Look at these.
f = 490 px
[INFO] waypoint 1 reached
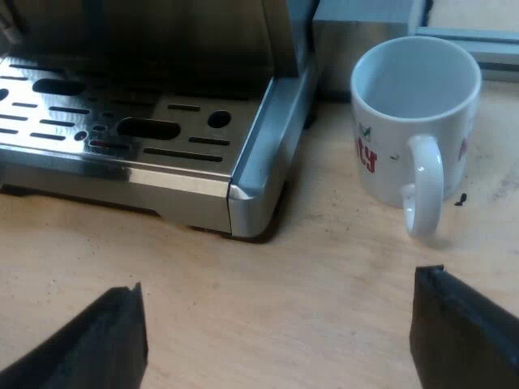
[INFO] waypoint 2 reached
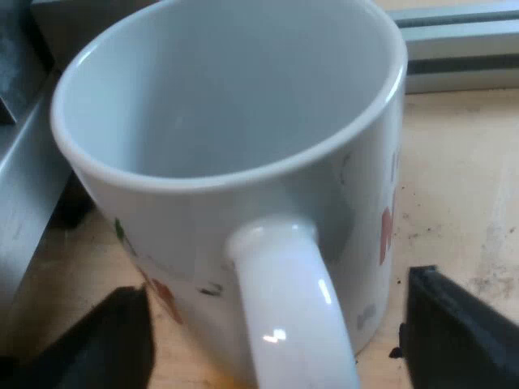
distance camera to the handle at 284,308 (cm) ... 8.7
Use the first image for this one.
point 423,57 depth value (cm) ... 35.4
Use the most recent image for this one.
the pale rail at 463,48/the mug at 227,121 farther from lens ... pale rail
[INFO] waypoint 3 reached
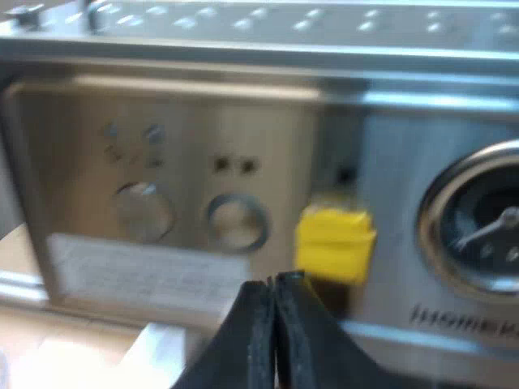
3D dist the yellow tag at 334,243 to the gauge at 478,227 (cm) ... 3.9
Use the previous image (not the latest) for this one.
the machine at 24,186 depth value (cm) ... 18.3
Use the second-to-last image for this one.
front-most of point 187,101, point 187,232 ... point 187,232
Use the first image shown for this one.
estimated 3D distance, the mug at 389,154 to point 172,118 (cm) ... 17.9
